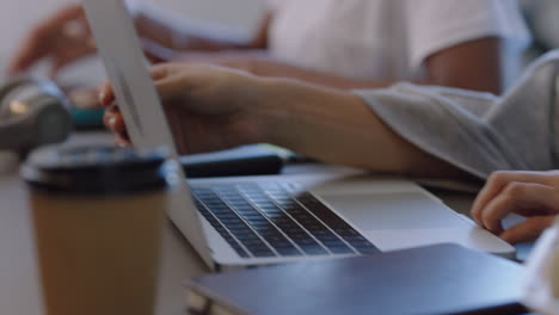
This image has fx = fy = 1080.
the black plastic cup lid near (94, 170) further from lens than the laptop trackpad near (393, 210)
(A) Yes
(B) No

(B)

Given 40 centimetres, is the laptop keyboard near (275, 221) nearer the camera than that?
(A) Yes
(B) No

(B)

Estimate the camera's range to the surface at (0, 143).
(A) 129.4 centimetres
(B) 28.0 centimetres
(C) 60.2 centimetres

(A)

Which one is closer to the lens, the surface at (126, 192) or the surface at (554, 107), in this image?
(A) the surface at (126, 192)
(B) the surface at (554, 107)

(A)

